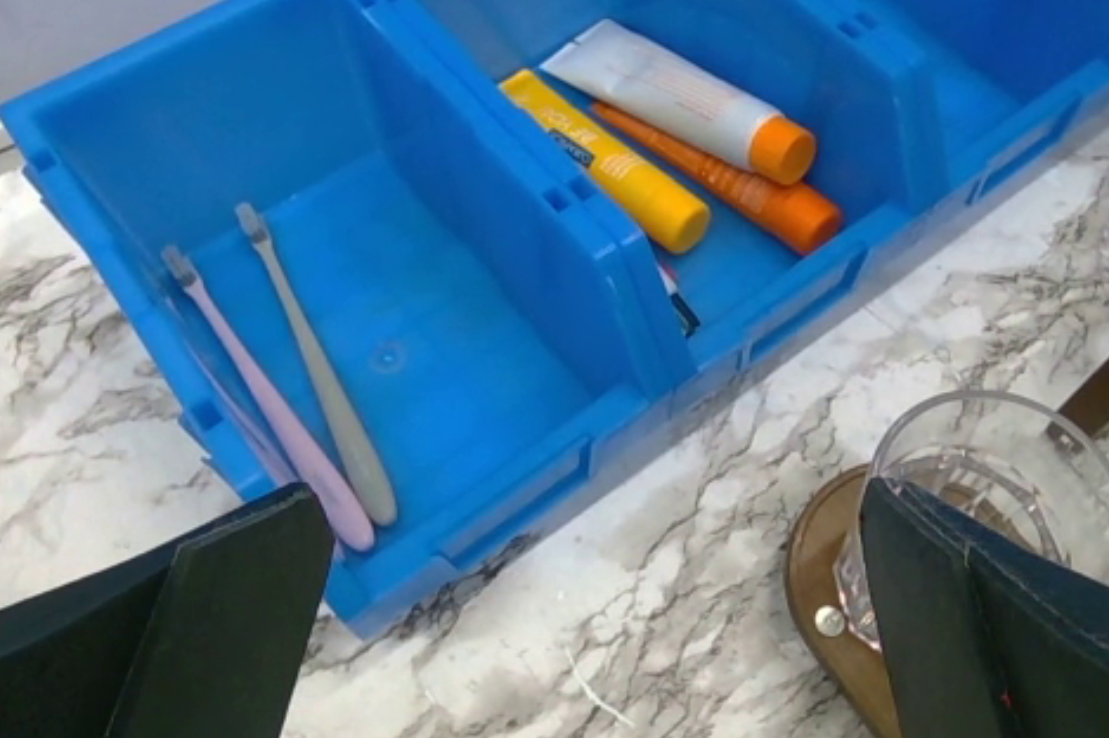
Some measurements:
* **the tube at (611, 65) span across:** 1.4 inches
